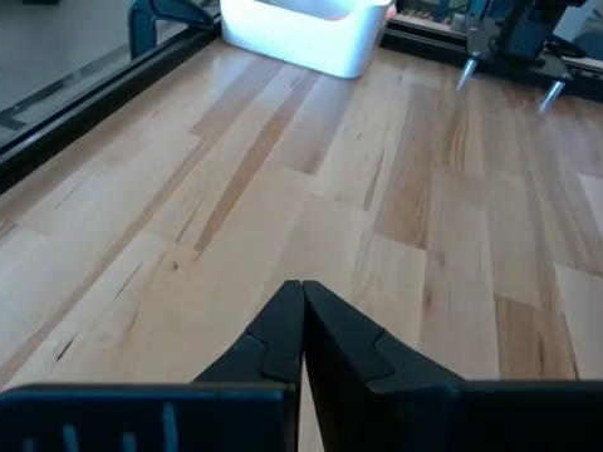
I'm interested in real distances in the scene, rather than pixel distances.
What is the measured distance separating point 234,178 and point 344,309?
237 millimetres

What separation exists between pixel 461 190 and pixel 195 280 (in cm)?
23.5

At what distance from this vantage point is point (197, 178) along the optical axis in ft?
0.987

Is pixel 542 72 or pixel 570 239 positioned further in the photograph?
pixel 542 72

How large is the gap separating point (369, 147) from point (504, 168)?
0.125 meters

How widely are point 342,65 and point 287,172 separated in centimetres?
18.9

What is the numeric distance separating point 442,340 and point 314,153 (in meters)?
0.185

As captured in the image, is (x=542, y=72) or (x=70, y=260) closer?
(x=70, y=260)

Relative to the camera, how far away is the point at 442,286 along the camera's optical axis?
266 millimetres

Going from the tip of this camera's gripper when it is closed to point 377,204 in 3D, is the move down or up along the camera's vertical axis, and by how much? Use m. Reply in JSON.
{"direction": "up", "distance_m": 0.037}

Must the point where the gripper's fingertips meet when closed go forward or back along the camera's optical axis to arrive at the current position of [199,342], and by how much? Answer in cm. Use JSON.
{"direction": "forward", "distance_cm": 9.6}

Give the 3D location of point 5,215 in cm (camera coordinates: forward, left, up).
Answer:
(24.1, 18.8, 0.7)

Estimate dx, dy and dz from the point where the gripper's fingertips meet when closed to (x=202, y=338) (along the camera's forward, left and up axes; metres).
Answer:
(0.098, 0.052, -0.038)

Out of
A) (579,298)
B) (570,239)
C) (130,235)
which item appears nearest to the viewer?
(130,235)

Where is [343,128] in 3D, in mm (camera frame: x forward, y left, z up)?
(393, -39, 93)

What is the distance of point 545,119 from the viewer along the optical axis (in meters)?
0.484

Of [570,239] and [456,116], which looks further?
[456,116]

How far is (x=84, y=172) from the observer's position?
28.4 cm

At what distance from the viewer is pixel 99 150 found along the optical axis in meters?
0.305

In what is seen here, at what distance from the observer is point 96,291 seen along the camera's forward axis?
0.215 m

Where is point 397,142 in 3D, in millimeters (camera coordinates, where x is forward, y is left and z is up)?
(389, -89, 78)

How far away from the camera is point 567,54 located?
1.921 feet

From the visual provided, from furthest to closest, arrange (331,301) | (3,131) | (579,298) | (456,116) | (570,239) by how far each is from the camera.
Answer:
(3,131), (456,116), (570,239), (579,298), (331,301)

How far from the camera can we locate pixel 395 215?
310mm

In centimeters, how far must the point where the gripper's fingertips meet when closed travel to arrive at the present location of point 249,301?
12.6

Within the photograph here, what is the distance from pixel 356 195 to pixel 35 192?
0.229 metres

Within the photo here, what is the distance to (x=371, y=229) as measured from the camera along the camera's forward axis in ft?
0.965
